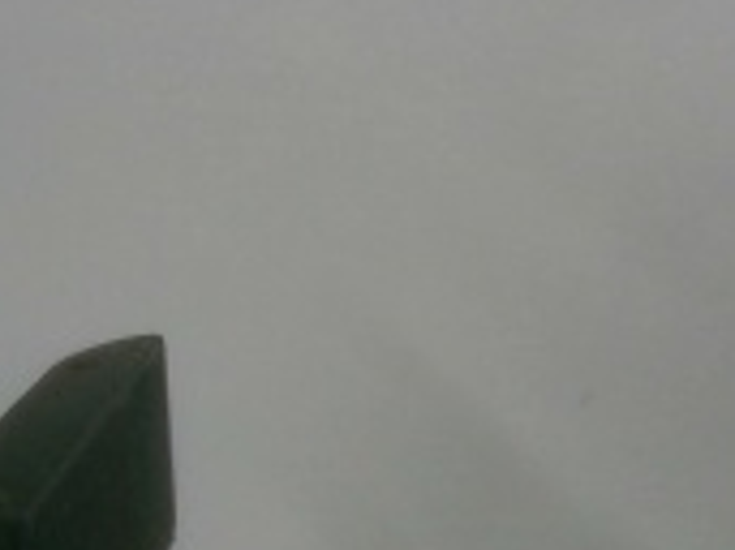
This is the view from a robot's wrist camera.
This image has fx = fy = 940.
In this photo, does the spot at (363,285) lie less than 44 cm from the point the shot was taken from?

yep

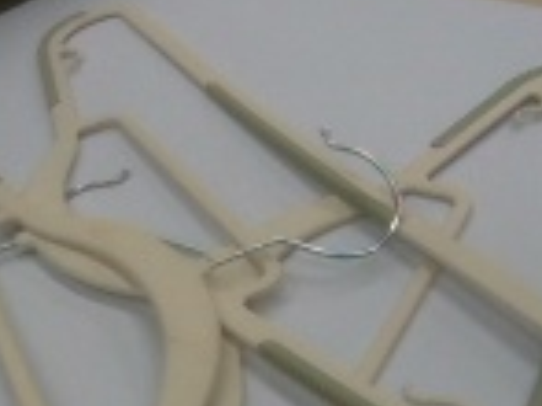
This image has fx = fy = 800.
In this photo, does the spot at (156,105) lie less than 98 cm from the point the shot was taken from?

yep

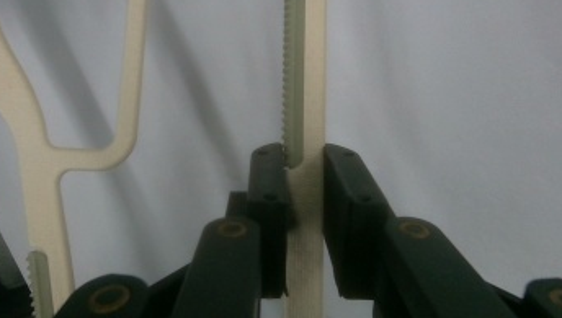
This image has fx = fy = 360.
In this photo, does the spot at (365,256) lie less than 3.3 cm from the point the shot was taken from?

nope

